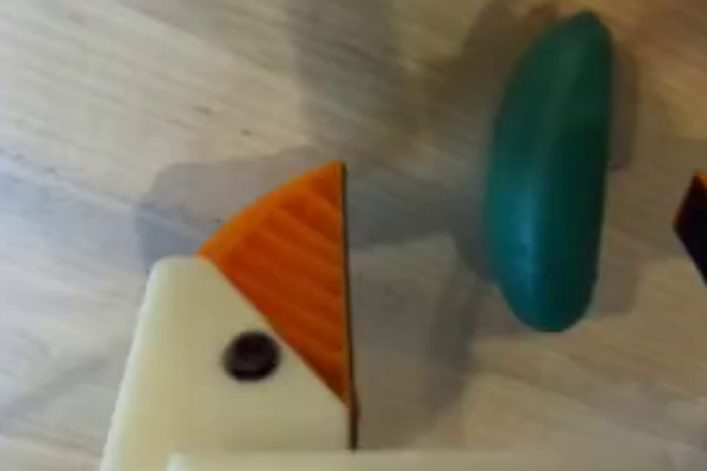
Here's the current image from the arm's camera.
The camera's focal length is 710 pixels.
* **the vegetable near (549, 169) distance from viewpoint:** 19 centimetres
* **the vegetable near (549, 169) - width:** 3 centimetres
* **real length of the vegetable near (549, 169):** 8 centimetres
